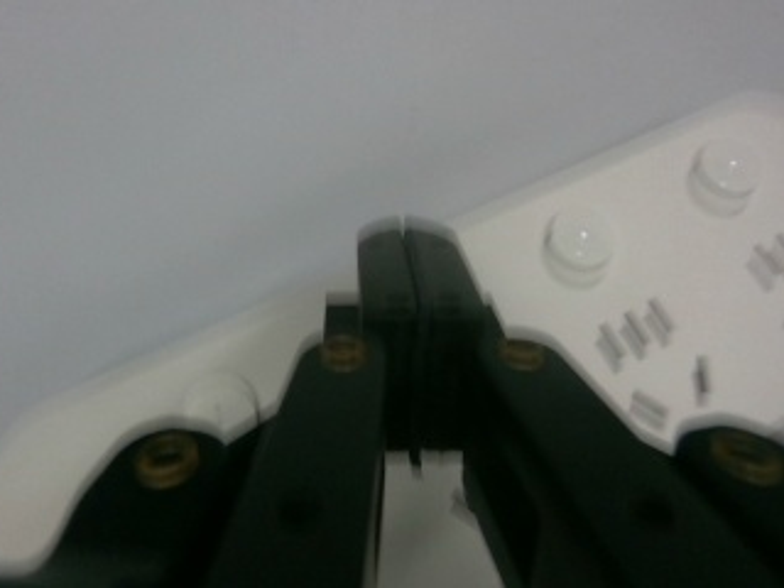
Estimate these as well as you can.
(1) In the real world, how wide is the round button at pixel (726, 165)?
Solution: ~1.5 centimetres
